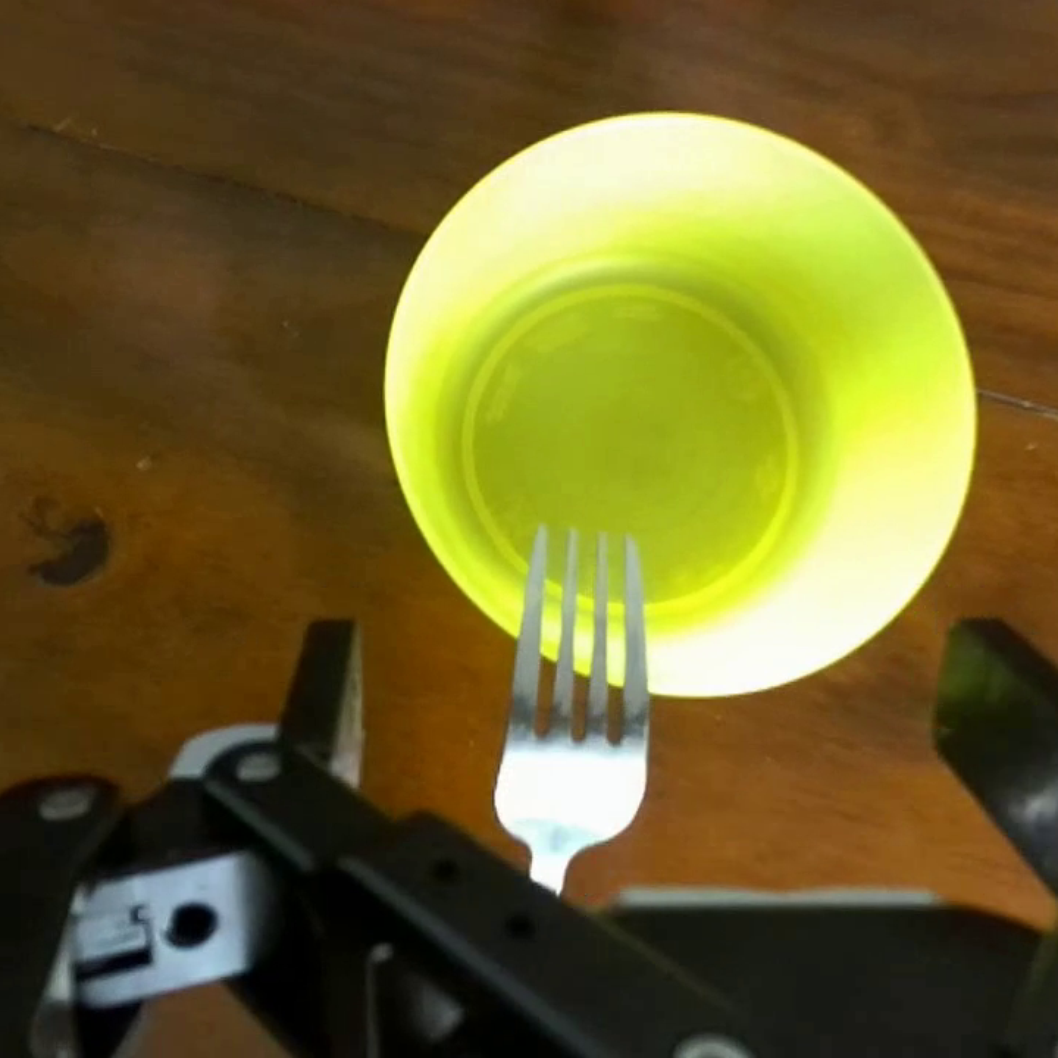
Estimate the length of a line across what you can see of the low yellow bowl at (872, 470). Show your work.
True span ≈ 12.0 cm
Opposite edges: (404, 283), (960, 517)
Apparent span = √((960 - 404)² + (517 - 283)²) = 603 px
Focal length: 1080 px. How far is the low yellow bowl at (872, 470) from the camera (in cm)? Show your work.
Depth = focal length × true span / apparent span = 1080 × 12.0 / 603 = 21.5 cm
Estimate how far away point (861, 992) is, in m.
0.085
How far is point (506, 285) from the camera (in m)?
0.246
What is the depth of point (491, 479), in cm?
25.7
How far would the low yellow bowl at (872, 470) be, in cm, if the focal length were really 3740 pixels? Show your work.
Depth = focal length × true span / apparent span = 3740 × 12.0 / 603 = 74.4 cm
